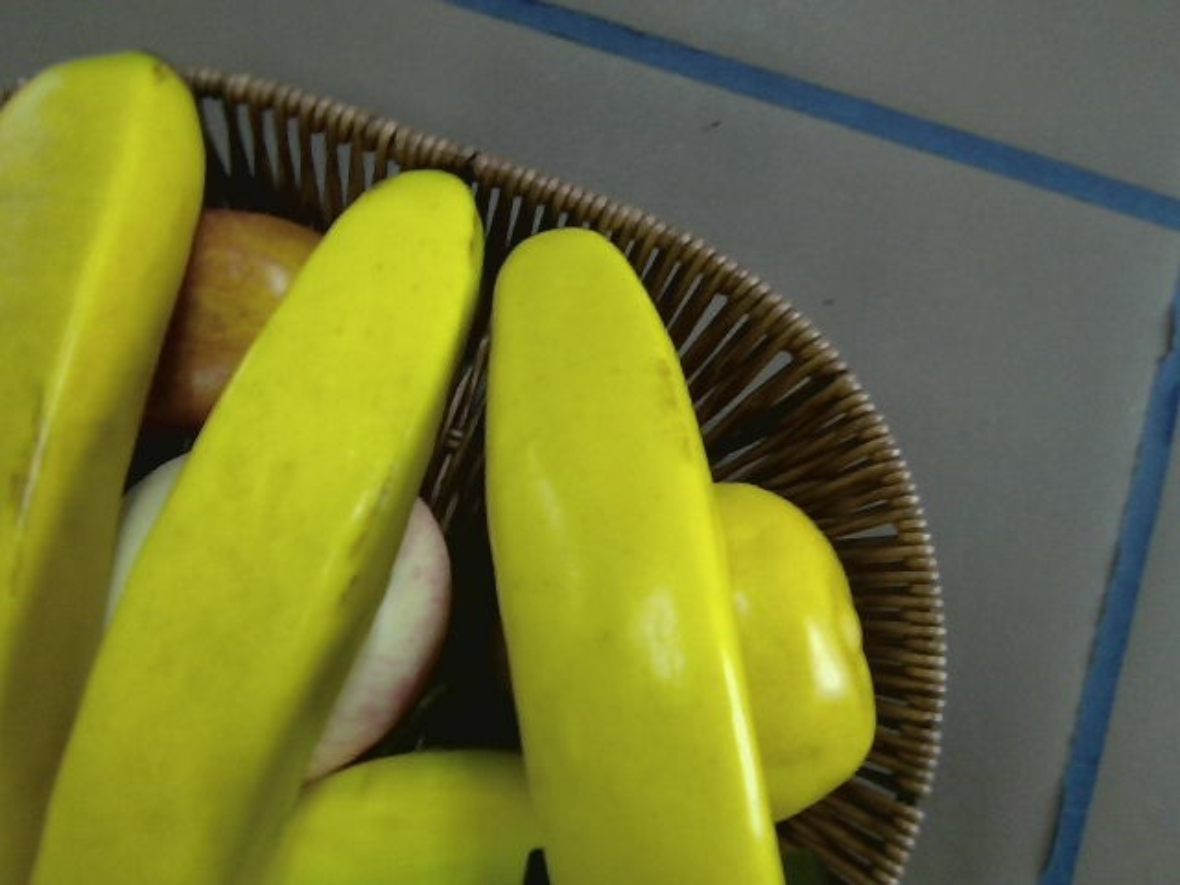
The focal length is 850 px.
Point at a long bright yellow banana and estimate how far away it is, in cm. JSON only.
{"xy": [609, 548], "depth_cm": 12.7}
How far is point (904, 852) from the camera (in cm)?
20.5
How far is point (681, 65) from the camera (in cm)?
26.5
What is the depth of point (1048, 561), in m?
0.258
